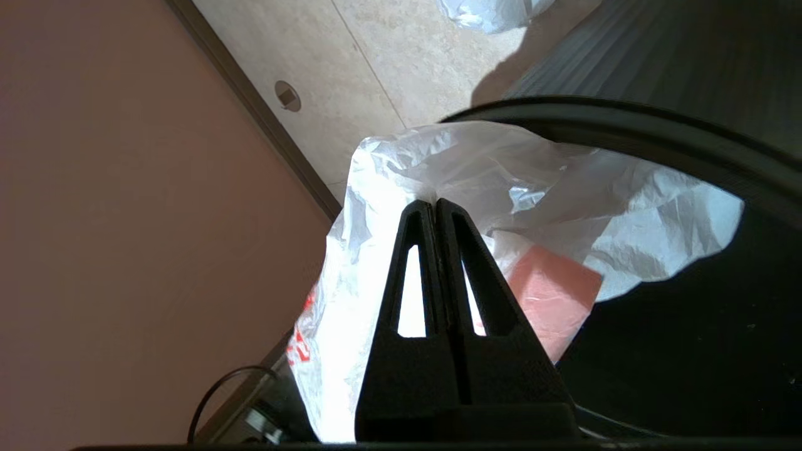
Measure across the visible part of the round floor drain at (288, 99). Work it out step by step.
Actual size ≈ 5.4 cm
Edges: (280, 81), (294, 111)
Size in the image = √((294 - 280)² + (111 - 81)²) = 33 px
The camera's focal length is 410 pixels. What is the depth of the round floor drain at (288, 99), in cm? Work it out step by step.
Depth = focal length × actual size / size in the image = 410 × 5.4 / 33 = 67.1 cm
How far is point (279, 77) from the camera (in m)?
0.685
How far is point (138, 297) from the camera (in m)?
0.677
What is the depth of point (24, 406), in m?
0.597
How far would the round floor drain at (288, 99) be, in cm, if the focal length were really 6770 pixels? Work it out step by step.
Depth = focal length × actual size / size in the image = 6770 × 5.4 / 33 = 1107.8 cm
